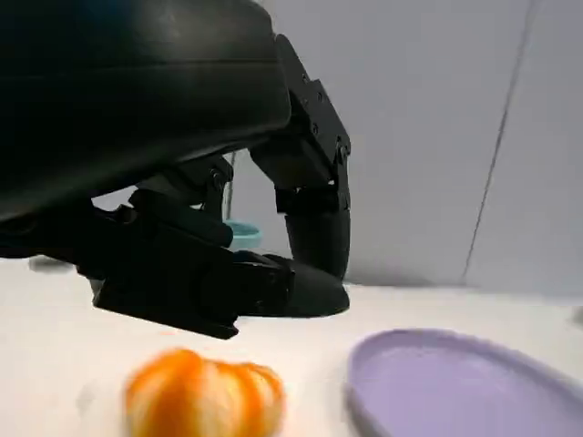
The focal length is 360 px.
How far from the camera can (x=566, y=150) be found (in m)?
0.449

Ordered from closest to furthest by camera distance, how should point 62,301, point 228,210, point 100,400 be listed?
point 100,400
point 62,301
point 228,210

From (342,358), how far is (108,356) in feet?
0.642

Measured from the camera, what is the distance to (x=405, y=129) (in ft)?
1.436

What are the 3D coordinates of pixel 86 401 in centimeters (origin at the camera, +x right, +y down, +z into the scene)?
(-14.1, 12.2, 23.8)

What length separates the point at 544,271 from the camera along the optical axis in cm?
50.2

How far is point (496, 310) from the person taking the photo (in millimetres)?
449

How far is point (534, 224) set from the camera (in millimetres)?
481

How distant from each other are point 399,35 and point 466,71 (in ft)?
0.299

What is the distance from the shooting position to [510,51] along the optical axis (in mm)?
408

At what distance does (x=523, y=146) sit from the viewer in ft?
1.465

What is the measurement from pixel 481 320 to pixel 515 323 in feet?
0.135

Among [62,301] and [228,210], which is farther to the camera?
[228,210]

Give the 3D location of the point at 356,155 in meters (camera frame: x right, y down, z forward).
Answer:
(0.075, -0.081, 0.448)

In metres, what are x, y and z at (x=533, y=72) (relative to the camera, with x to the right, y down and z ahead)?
(0.278, -0.174, 0.417)

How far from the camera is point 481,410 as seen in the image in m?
0.264

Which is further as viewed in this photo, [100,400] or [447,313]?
[447,313]

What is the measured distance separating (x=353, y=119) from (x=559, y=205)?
0.302 meters

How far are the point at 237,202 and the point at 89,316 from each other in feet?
0.723

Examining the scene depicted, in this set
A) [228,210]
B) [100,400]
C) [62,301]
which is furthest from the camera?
[228,210]

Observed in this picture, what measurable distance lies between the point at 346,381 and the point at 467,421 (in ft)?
0.296

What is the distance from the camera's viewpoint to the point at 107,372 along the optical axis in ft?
0.871
